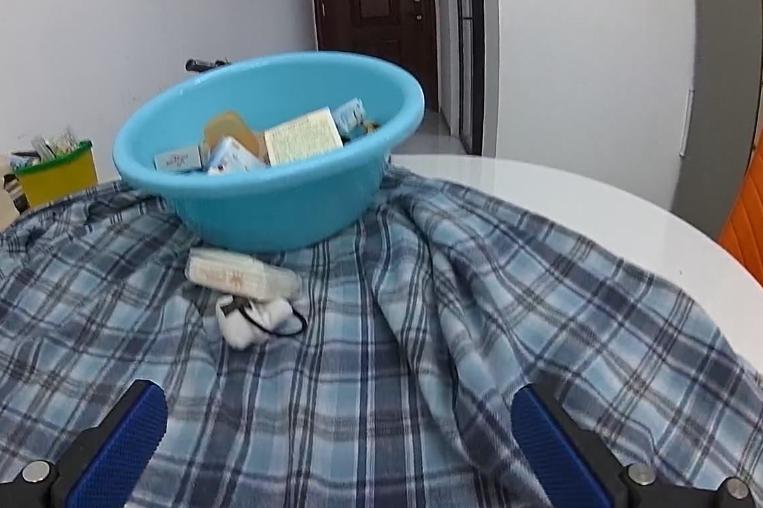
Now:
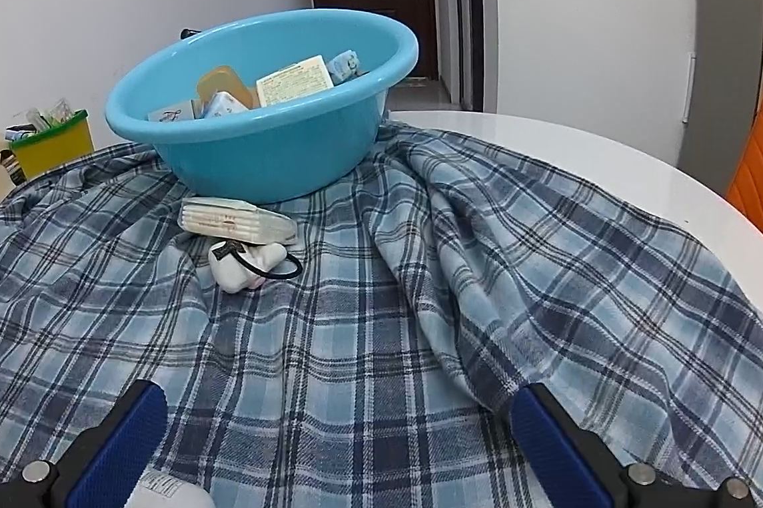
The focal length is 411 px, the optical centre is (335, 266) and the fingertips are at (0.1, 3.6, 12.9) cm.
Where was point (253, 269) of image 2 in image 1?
[259, 327]
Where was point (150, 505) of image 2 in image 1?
out of view
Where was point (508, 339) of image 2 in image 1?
[502, 404]
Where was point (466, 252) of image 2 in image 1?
[466, 314]
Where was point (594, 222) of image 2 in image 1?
[590, 280]
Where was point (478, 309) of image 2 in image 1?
[476, 377]
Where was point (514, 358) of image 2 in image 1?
[508, 424]
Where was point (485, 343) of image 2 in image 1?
[481, 410]
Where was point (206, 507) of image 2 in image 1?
out of view
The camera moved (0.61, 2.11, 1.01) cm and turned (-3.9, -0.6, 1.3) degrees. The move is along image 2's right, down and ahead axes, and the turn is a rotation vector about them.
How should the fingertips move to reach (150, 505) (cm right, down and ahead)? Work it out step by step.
In image 1: out of view, so can't triangulate
Depth ≈ 11.9 cm
Right of the camera ≈ -6.7 cm
Down from the camera ≈ 8.6 cm
Offset = (right, down, depth) - fingertips = (-6.7, 8.6, 11.9) - (0.1, 3.6, 12.9) = (-6.8, 5.0, -1.0) cm
Between the fingers? no
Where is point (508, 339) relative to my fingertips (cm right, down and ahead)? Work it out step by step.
In image 1: (502, 404)
Lens distortion: too large to triangulate
Depth ≈ 17.2 cm
Right of the camera ≈ 7.8 cm
Down from the camera ≈ 3.3 cm
Offset = (right, down, depth) - fingertips = (7.8, 3.3, 17.2) - (0.1, 3.6, 12.9) = (7.7, -0.3, 4.3) cm
Between the fingers? no
